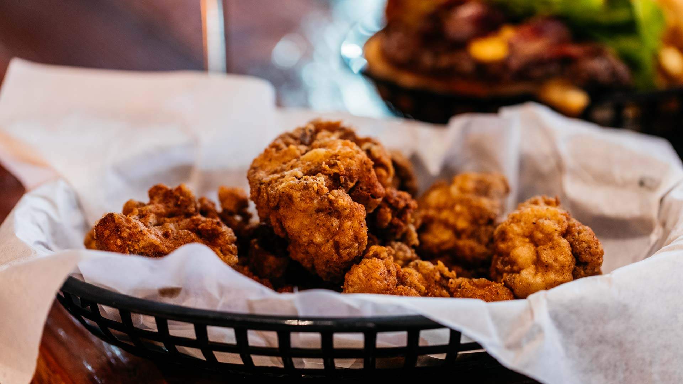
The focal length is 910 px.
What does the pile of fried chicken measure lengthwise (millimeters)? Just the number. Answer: 185
